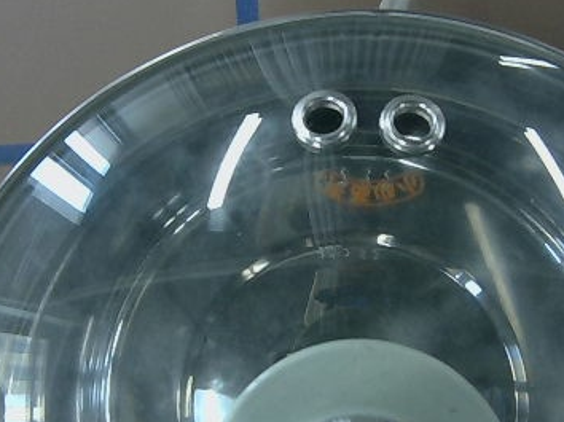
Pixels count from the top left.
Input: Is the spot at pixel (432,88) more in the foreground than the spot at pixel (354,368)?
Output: no
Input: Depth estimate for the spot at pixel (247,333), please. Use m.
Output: 0.216
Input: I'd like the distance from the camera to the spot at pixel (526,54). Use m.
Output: 0.191
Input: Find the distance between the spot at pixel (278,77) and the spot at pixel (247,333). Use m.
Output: 0.074
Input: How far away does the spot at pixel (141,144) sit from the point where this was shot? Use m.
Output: 0.208
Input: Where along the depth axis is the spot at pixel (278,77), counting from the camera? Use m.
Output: 0.204
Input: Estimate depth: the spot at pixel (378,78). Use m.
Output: 0.203
